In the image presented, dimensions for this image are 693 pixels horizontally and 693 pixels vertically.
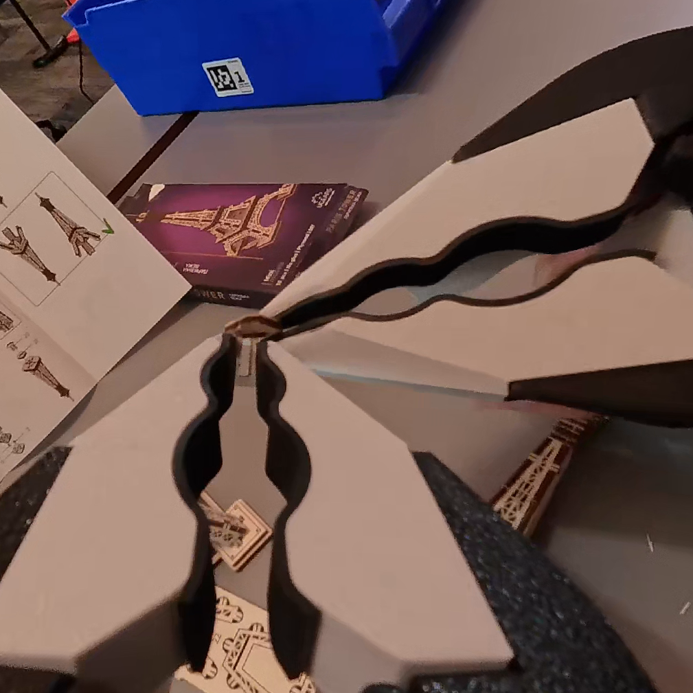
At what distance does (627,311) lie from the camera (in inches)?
5.40

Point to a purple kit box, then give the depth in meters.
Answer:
(245, 236), 0.356 meters

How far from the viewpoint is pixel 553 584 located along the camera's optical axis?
7.7cm

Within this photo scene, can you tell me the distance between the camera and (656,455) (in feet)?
0.767

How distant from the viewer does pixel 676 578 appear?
8.10 inches

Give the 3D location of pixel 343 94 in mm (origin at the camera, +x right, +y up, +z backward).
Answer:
(-9, 185, -445)

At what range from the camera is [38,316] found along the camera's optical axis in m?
0.319

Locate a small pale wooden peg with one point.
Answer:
(244,359)

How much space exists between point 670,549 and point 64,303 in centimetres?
32.4

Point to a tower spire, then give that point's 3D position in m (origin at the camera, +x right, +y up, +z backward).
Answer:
(538, 479), at (0.068, -0.051, -0.220)

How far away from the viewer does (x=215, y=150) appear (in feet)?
1.535

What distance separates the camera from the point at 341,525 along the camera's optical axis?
0.265ft

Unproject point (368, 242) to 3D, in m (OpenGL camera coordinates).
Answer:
(0.004, 0.025, -0.148)

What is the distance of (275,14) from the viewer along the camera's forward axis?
0.404 metres
